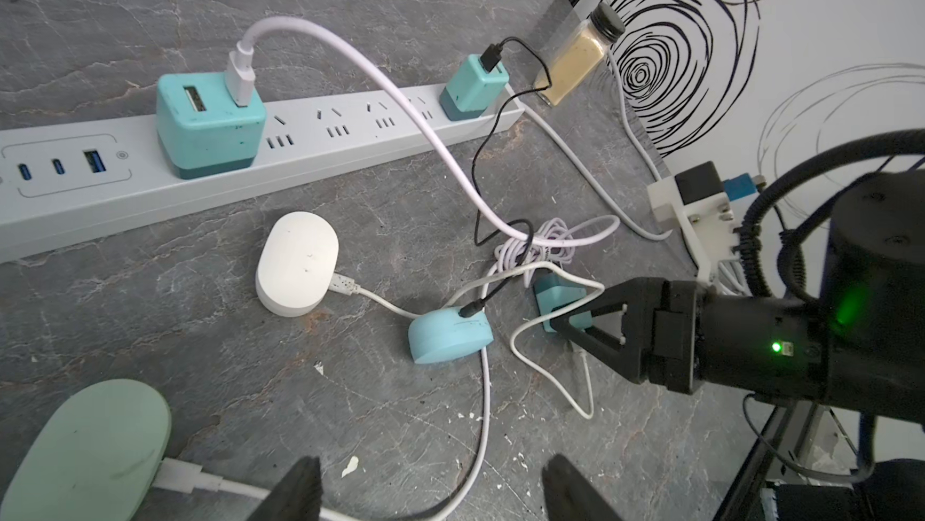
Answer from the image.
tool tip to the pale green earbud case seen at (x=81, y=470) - 139 mm.
